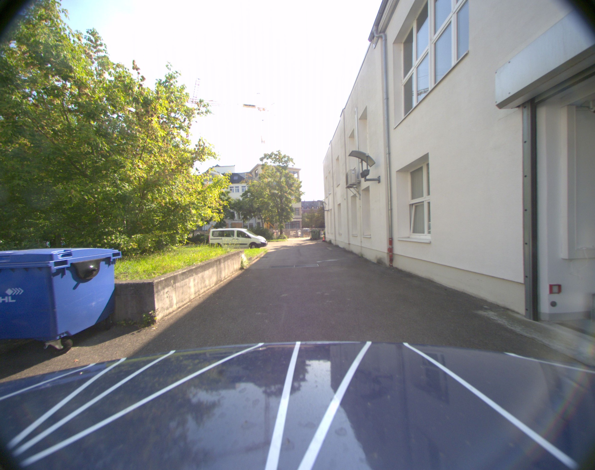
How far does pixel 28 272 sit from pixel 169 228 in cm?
572

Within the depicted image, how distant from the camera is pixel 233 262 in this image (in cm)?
779

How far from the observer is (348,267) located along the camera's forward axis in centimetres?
904

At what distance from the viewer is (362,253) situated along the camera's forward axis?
10.5 metres

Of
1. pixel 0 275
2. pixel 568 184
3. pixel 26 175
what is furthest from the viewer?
pixel 26 175

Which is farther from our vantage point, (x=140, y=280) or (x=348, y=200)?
(x=348, y=200)

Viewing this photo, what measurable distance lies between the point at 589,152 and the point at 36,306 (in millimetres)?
7303

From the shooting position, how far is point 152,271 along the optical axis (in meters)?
4.70

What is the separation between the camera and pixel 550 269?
2946mm

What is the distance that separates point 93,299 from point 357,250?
411 inches

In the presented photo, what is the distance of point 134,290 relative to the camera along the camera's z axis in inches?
145

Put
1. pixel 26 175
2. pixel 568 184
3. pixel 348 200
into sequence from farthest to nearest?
pixel 348 200
pixel 26 175
pixel 568 184

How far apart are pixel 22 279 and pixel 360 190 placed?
1042 centimetres

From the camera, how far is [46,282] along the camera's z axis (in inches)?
95.9

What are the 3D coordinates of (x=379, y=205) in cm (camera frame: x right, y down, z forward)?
(313, -123, 809)

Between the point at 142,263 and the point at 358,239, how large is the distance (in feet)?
30.3

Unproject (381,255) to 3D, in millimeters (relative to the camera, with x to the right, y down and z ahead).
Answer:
(3228, 711, 8116)

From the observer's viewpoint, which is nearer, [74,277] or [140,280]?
[74,277]

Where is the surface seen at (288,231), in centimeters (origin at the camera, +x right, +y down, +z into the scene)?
(-220, -117, 4393)

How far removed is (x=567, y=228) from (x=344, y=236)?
11.1m

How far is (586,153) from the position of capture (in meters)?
2.88

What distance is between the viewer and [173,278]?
4.49m

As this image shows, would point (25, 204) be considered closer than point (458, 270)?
No
